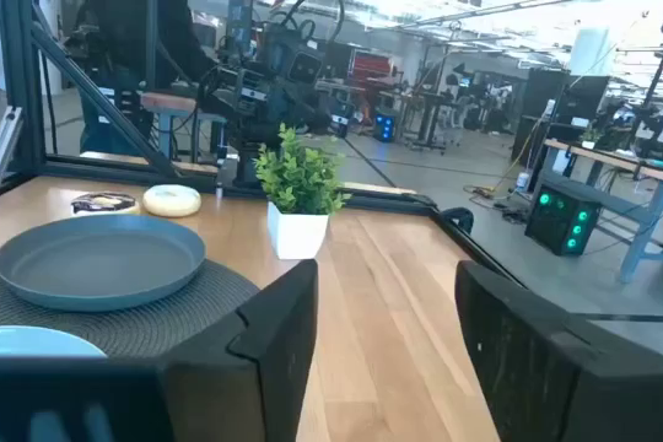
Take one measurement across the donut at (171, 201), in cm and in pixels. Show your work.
Physical size: about 8.2 cm
Edges: (143, 200), (200, 200)
Size in pixels = 200 - 143 = 57 px
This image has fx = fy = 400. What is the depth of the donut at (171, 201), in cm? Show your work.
Depth = focal length * physical size / size in pixels = 400 * 8.2 / 57 = 57.5 cm
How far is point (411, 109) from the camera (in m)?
4.46
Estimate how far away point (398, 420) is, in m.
0.32
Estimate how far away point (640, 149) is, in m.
3.06
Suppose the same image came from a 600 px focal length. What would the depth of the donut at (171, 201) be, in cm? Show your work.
Depth = focal length * physical size / size in pixels = 600 * 8.2 / 57 = 86.3 cm
